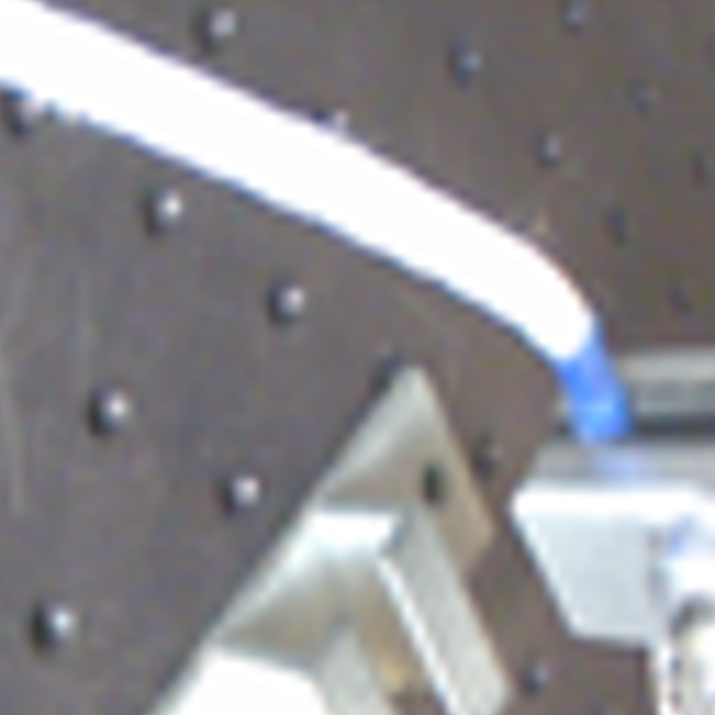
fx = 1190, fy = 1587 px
### What's the range from the camera to pixel (206, 329)?
(A) 89 millimetres (B) 374 millimetres (C) 182 millimetres (D) 767 millimetres
(C)

### In three-dimensional space, how far apart are pixel (206, 329) and pixel (508, 161)?
(A) 126 millimetres (B) 42 millimetres (C) 24 millimetres (D) 73 millimetres
(D)

### In terms of distance from the camera, does pixel (508, 161) exceed pixel (83, 709)?
(A) No (B) Yes
(B)

